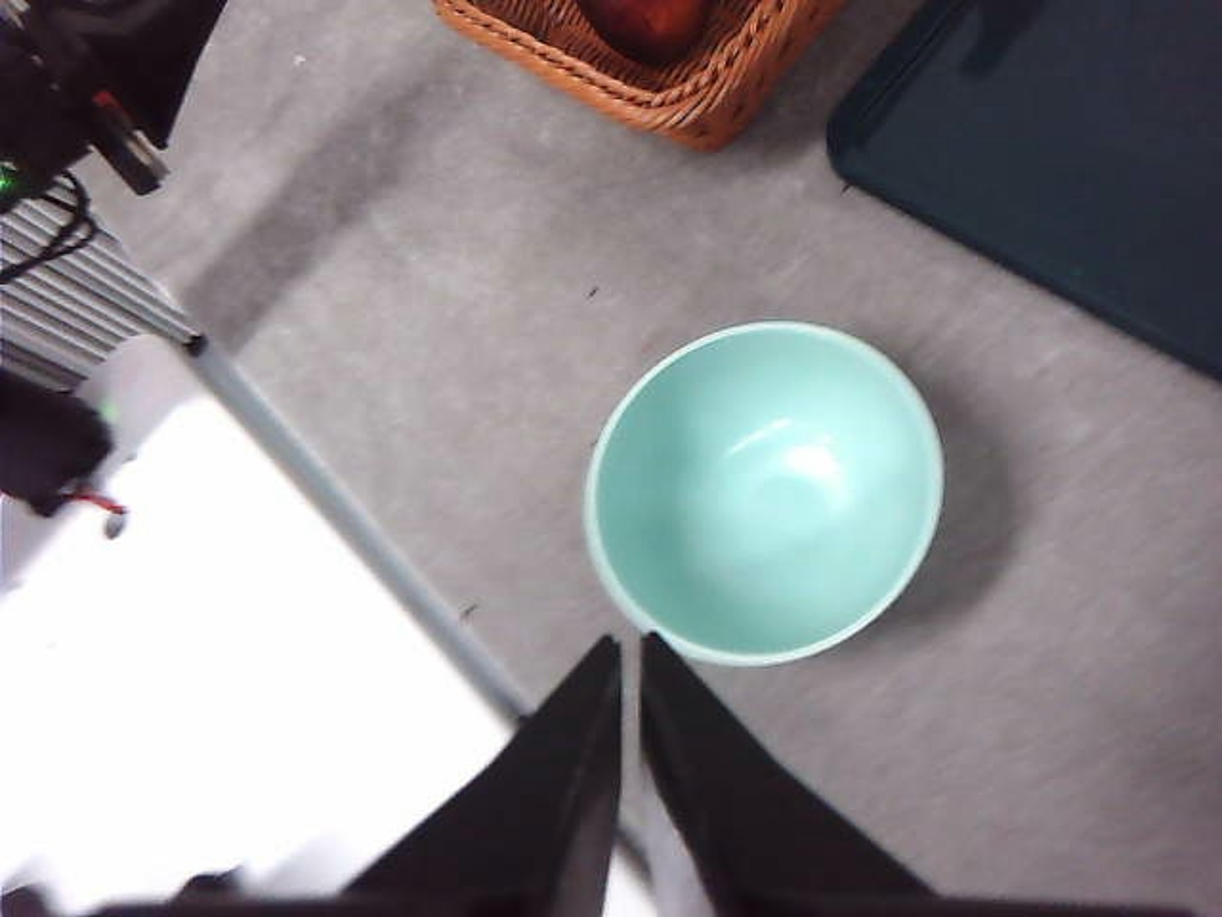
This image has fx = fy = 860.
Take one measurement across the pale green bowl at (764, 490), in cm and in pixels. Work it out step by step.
Real size ≈ 12.8 cm
Opposite edges: (624, 610), (904, 376)
Size in the image = sqrt((904 - 624)^2 + (610 - 376)^2) = 365 px
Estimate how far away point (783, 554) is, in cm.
33.4
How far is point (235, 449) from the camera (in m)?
0.456
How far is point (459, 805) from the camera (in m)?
0.079
